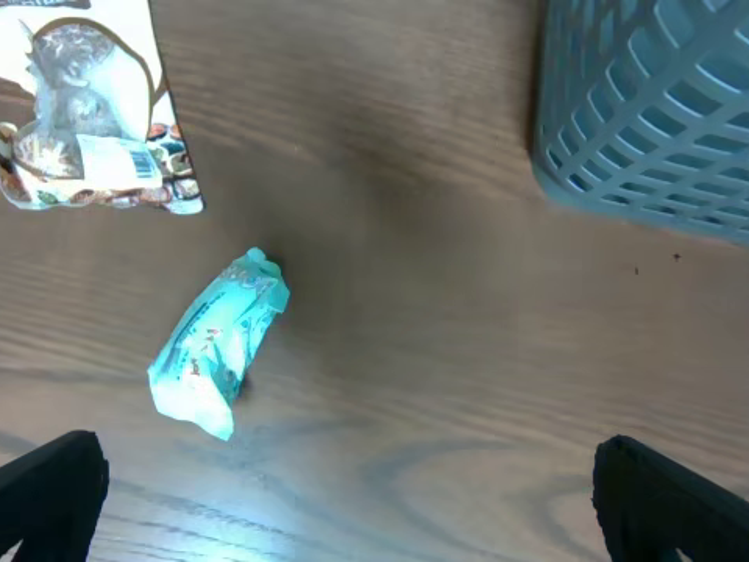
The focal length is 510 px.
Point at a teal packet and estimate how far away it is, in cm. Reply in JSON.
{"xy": [200, 364], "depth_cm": 29.3}
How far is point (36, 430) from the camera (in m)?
0.323
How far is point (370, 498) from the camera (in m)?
0.335
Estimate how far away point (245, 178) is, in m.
0.381
